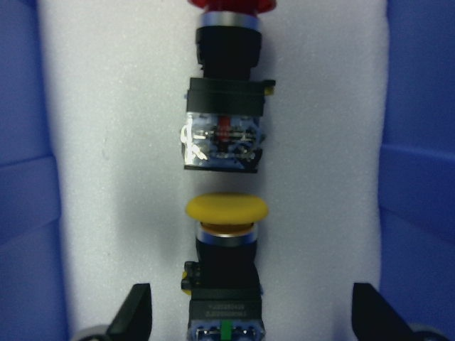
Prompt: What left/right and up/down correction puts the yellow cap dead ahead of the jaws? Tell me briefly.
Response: About 0.018 m left and 0.040 m up.

